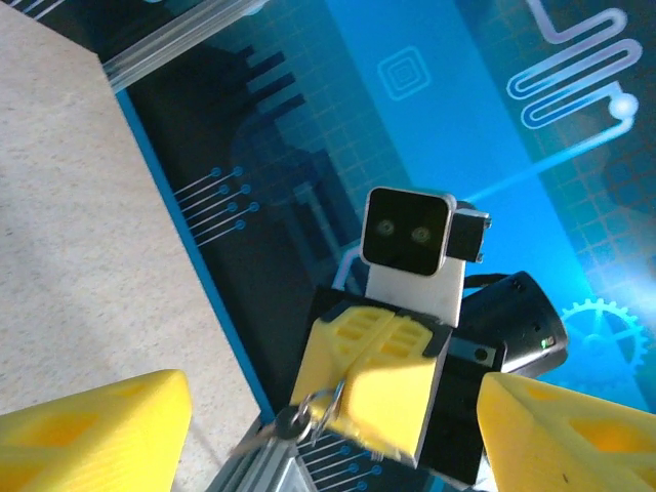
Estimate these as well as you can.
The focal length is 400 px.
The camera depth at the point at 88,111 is 61.2 centimeters.
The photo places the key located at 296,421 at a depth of 12.7 centimeters.
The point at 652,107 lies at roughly 62.4 centimeters from the camera.
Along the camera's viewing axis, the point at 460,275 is 20.0 centimeters out.
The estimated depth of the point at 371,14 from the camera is 69.1 centimeters.
